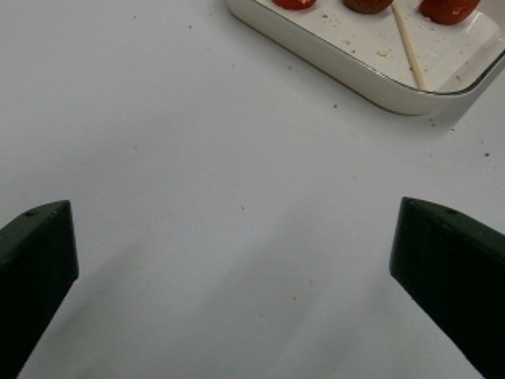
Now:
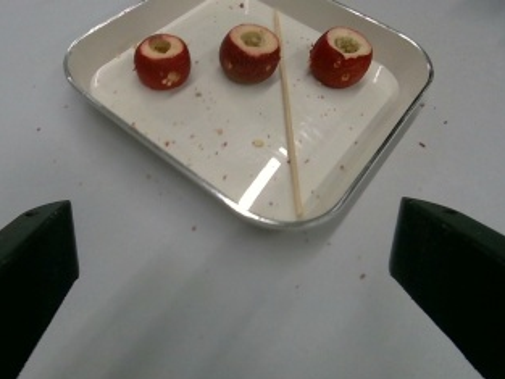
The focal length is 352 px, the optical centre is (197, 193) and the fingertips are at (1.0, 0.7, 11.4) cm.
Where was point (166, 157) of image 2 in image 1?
[308, 50]
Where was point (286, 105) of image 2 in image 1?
[402, 30]
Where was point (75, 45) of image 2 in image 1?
out of view
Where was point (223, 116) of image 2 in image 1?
[348, 33]
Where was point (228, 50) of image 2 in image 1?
out of view
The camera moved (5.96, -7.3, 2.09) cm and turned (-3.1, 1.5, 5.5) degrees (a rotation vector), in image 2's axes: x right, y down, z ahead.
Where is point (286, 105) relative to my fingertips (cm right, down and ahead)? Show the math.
Match in image 1: (402, 30)
Lens distortion: small
Without the rotation = (402, 30) rotated by (3.1, -1.5, -5.5) degrees = (378, -10)
Disparity in y = -10 - 105 = -115 px
Pixels from centre = -10 - 193 = -203 px
Depth = (focal length · move down - pixels from centre · move ahead) / disparity = (352 · (-7.3) - (-203) · 2.09) / (-115) = (-2569.6 - (-424.27)) / (-115) = -2145.33 / (-115) = 18.7 cm
Right of the camera = (x - centre x) · depth / focal length = (286 - 197) · 18.7 / 352 = 4.7 cm
Down from the camera = (y - centre y) · depth / focal length = (105 - 193) · 18.7 / 352 = -4.7 cm
From the fingertips = (right, down, depth) - fingertips = (4.7, -4.7, 18.7) - (1.0, 0.7, 11.4) = (3.7, -5.4, 7.3) cm
Between the fingers? no
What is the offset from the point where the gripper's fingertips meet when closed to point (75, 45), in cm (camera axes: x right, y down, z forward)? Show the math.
Match in image 1: out of view, so can't triangulate
Depth ≈ 17.5 cm
Right of the camera = (x - centre x) · depth / focal length = (75 - 197) · 17.5 / 352 = -6.1 cm
Down from the camera = (y - centre y) · depth / focal length = (45 - 193) · 17.5 / 352 = -7.4 cm
From the fingertips = (right, down, depth) - fingertips = (-6.1, -7.4, 17.5) - (1.0, 0.7, 11.4) = (-7.1, -8.1, 6.1) cm
Between the fingers? no
